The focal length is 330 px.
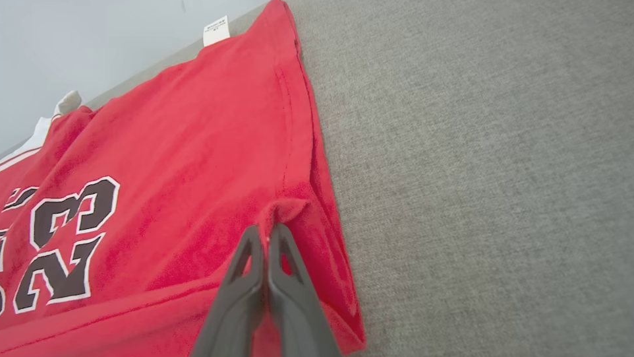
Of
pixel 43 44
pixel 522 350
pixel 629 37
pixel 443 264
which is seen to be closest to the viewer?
pixel 522 350

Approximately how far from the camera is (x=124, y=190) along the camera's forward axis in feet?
0.69

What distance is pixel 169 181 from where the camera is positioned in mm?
195

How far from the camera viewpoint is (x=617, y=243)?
0.11 metres

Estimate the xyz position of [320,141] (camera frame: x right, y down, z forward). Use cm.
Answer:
(0.2, -1.9, 17.6)

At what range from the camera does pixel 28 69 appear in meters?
0.51

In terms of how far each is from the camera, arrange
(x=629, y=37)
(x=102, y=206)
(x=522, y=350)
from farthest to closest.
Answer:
(x=102, y=206) → (x=629, y=37) → (x=522, y=350)

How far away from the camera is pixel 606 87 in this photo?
0.494 feet

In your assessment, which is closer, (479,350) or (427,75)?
(479,350)

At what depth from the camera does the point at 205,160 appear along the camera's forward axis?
200 millimetres

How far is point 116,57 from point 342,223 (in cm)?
54.9

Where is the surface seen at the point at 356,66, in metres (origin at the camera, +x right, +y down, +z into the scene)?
(0.024, -0.067, 0.212)

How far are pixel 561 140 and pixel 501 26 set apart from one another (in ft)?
0.27

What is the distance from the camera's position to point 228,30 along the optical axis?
0.30 metres

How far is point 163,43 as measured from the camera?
520 millimetres

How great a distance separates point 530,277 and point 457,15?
160 mm

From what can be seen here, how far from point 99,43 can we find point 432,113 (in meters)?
0.55

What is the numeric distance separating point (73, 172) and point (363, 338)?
0.26 metres

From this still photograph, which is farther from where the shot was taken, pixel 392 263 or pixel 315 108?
pixel 315 108

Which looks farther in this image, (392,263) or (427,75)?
(427,75)

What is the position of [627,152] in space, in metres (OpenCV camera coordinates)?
(0.115, -0.009, 0.131)

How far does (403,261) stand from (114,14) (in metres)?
0.56

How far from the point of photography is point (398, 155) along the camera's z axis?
161mm
